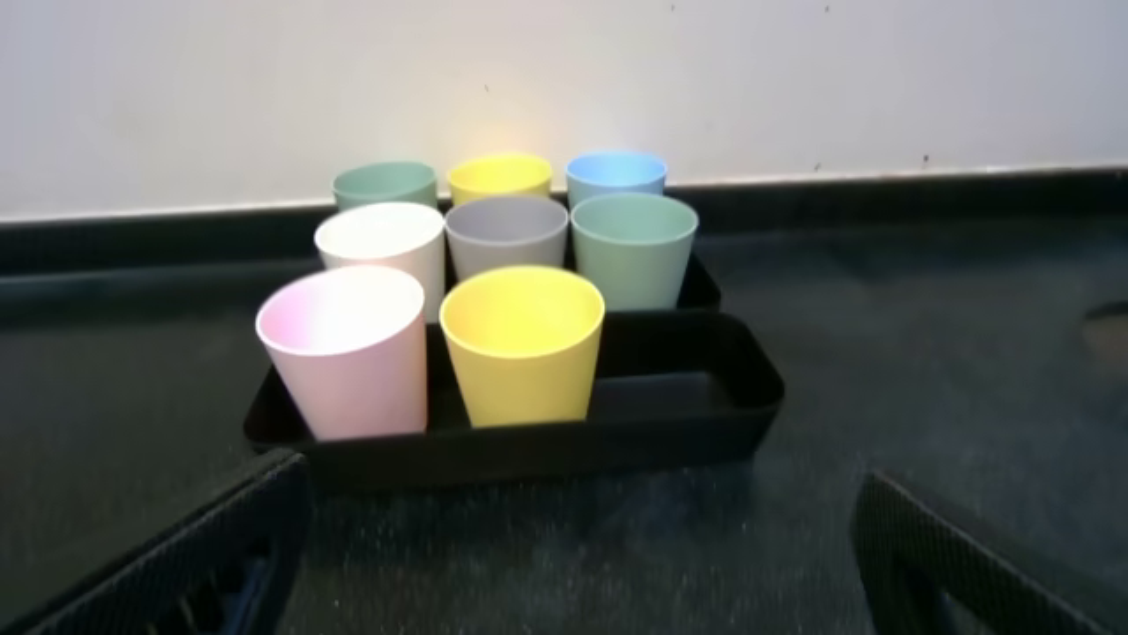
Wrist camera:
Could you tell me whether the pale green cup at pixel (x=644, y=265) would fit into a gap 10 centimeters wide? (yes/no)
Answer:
Yes
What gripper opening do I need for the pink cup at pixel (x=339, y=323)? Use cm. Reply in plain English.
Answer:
I'd say 6.6 centimeters.
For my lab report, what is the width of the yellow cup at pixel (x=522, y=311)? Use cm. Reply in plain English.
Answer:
6.4 centimeters
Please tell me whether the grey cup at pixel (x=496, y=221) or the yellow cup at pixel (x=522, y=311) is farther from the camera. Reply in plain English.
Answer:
the grey cup
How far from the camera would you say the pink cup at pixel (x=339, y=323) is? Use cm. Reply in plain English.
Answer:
Depth: 29.9 centimeters.
